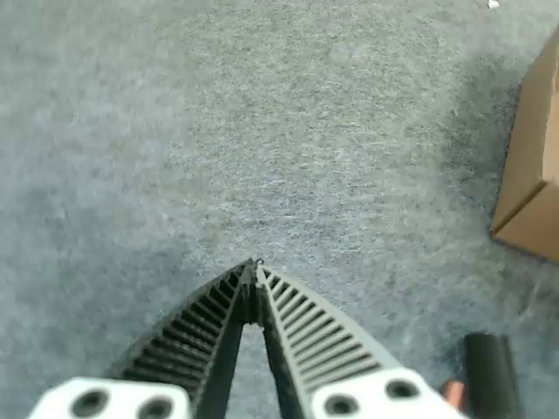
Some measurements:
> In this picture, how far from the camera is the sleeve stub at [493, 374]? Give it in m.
0.163 m
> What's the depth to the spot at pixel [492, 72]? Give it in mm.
293 mm
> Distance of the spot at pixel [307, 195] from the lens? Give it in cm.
22.9 cm
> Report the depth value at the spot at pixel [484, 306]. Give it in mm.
193 mm
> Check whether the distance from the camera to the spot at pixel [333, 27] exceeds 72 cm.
No
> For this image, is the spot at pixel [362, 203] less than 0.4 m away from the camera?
Yes
